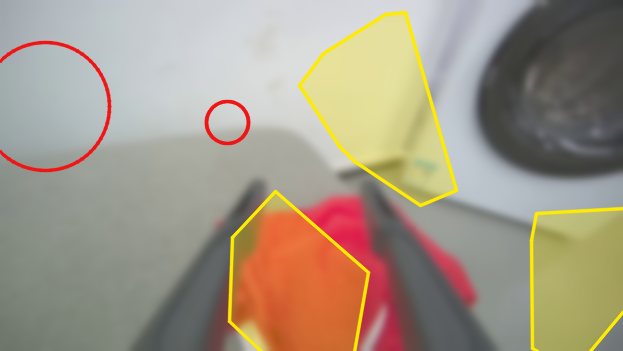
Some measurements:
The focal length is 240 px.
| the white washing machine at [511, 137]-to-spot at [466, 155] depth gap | 106 mm |
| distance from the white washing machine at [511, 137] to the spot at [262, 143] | 655 mm |
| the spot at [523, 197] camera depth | 756 mm |
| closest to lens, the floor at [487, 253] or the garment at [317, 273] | the garment |
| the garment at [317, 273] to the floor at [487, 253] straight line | 742 mm |
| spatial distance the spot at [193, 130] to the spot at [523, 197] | 1006 mm |
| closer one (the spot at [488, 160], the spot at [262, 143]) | the spot at [262, 143] |
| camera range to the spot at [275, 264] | 192 mm |
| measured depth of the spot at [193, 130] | 543 mm |
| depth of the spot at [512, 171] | 712 mm |
